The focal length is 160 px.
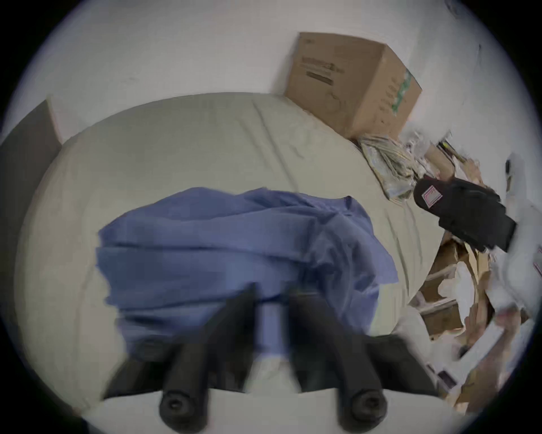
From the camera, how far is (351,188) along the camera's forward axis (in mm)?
376

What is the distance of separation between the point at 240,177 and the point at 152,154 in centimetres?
23.9

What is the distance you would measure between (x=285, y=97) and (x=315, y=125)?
0.484m

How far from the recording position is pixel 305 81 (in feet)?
2.238

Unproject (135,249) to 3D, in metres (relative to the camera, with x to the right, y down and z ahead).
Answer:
(-0.188, 0.044, 0.168)

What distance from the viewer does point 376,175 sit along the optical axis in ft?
1.543

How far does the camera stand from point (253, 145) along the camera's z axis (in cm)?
38.6

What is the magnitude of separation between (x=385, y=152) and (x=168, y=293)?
2.477 ft

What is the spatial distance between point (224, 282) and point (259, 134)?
40.9 cm

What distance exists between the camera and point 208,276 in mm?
173

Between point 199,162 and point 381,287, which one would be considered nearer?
point 381,287

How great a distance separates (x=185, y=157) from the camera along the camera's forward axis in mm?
311

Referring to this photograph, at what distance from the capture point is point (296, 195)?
0.923 ft

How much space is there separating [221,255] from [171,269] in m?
0.068

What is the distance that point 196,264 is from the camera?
17.8 centimetres

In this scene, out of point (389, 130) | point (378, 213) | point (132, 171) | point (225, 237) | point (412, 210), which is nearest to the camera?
point (225, 237)

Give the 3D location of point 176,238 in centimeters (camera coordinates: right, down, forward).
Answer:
(-12.5, 2.7, 18.8)

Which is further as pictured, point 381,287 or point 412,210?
point 412,210

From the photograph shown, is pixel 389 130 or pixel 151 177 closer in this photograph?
pixel 151 177

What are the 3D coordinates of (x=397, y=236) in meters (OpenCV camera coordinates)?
(0.314, 0.045, 0.316)

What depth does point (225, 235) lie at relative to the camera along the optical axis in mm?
205

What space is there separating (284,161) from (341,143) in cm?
34.6

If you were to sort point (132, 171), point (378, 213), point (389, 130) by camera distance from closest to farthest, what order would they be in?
1. point (132, 171)
2. point (378, 213)
3. point (389, 130)
